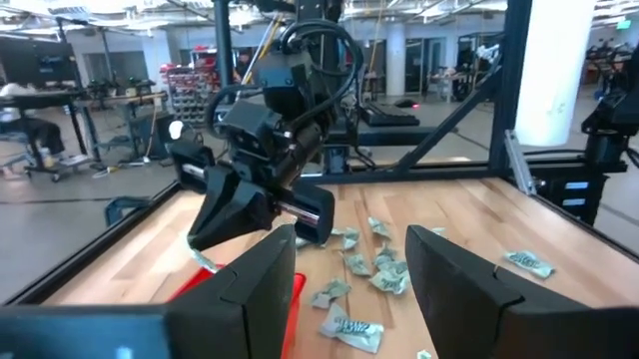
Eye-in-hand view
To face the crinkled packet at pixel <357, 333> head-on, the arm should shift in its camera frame down.
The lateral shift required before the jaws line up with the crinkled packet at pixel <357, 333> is 0.9 in to the right.
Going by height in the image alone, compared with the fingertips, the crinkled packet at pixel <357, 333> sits lower.
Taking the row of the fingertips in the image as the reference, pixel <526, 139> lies above it.
